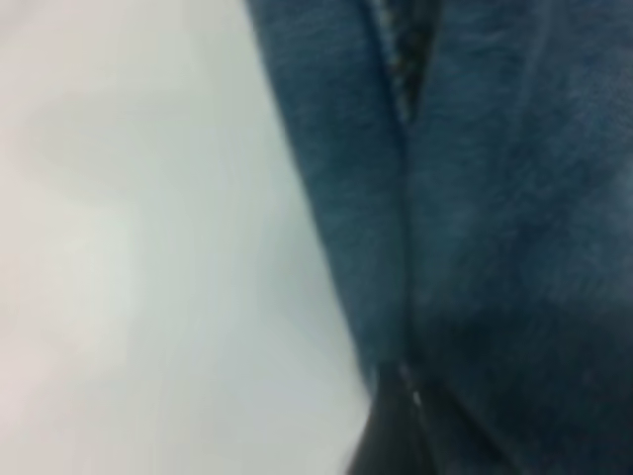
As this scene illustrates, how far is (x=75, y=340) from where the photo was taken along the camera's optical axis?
0.579ft

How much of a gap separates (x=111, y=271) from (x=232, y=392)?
5.1 centimetres

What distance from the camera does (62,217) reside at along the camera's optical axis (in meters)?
0.183

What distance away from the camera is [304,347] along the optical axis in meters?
0.170

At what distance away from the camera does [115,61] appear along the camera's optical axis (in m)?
0.187

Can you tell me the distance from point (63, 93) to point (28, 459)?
0.109 m

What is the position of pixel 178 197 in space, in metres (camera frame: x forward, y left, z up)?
(0.180, 0.040, 0.014)

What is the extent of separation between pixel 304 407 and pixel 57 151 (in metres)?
0.107

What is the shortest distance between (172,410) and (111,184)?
0.228ft

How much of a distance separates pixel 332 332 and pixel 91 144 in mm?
93

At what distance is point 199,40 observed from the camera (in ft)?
0.605

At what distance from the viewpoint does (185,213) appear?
0.180 m

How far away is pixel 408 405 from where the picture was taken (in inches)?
4.14

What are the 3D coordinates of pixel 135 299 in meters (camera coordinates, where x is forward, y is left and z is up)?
(0.177, 0.051, -0.016)

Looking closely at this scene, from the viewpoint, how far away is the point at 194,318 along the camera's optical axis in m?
0.173

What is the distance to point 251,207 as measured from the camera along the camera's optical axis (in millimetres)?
178

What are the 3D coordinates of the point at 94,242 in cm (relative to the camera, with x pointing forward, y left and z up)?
(18.1, 6.5, 0.0)
